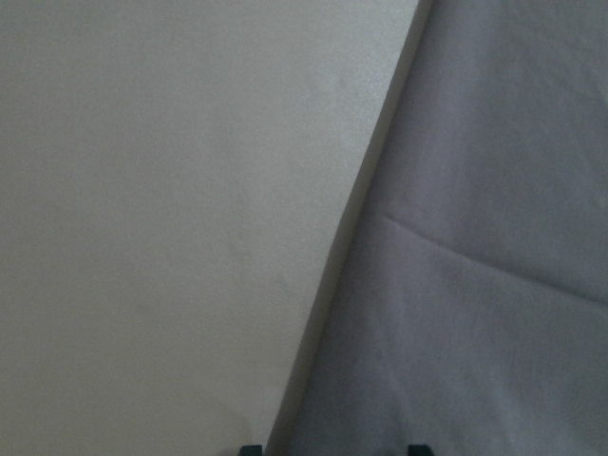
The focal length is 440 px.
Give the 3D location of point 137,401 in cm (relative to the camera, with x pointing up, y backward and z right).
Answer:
(-5.7, -14.7, -5.6)

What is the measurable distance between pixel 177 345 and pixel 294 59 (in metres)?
0.117

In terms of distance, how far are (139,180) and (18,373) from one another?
0.071 m

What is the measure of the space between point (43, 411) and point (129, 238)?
0.060 metres

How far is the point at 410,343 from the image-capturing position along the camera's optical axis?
0.602 feet

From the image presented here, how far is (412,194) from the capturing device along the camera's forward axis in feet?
0.620

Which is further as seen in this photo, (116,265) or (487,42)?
(487,42)

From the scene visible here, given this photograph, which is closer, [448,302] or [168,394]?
[168,394]

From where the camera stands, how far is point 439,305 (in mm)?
189

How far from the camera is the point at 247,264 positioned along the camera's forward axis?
16.3 cm

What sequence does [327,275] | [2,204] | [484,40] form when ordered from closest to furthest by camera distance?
[2,204]
[327,275]
[484,40]

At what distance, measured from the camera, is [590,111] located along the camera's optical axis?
22.8cm

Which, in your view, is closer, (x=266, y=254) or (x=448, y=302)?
(x=266, y=254)

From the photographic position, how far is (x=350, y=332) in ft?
0.574

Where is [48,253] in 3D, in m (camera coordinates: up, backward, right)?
(-0.007, -0.141, -0.082)

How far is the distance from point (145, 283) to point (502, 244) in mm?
154

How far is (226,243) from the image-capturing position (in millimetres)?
161

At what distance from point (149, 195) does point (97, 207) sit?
17 millimetres

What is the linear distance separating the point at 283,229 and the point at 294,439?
3.09 inches

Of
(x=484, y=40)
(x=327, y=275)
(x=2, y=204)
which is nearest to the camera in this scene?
(x=2, y=204)

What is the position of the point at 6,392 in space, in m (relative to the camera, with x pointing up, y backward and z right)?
(-0.050, -0.134, -0.091)

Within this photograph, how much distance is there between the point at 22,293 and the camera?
0.138m

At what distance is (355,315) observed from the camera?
176 millimetres
